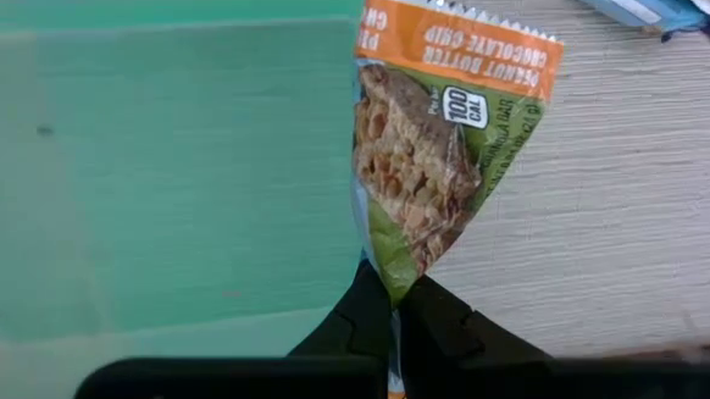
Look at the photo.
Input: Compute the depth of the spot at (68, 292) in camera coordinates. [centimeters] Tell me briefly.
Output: In camera coordinates, the spot at (68, 292) has a depth of 22.1 centimeters.
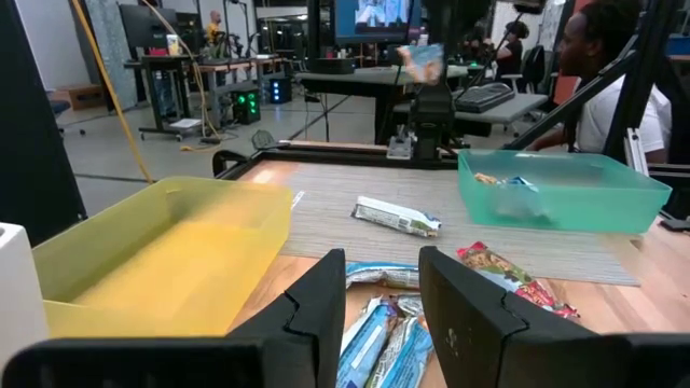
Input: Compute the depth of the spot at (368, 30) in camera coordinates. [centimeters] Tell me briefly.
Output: In camera coordinates, the spot at (368, 30) has a depth of 124.4 centimeters.
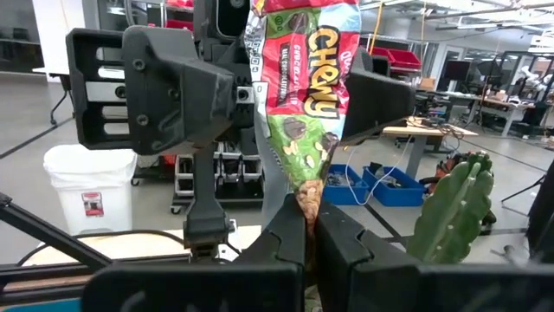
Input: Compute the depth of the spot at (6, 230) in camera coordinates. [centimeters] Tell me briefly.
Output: In camera coordinates, the spot at (6, 230) has a depth of 188.1 centimeters.
